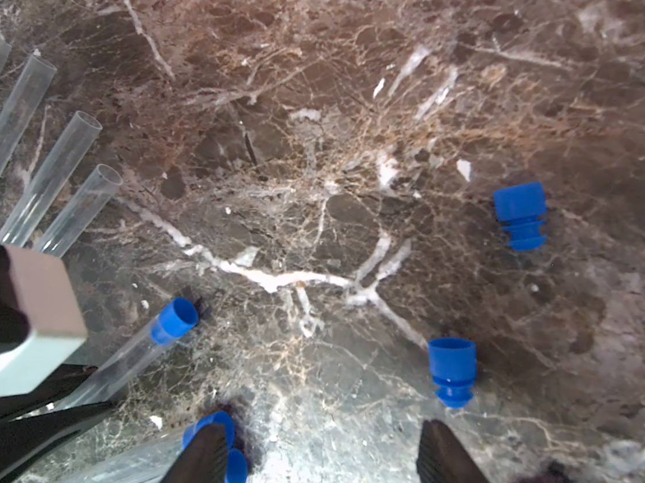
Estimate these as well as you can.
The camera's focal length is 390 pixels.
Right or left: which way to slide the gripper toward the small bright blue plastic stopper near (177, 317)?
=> Left
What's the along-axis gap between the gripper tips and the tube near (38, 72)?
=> 21 cm
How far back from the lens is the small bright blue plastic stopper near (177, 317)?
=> 18 cm
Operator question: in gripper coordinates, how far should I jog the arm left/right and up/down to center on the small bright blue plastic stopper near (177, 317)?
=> Left 7 cm, down 3 cm
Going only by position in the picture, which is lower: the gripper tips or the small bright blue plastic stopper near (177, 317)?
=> The gripper tips
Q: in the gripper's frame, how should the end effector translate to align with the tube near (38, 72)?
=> Left 19 cm, up 5 cm
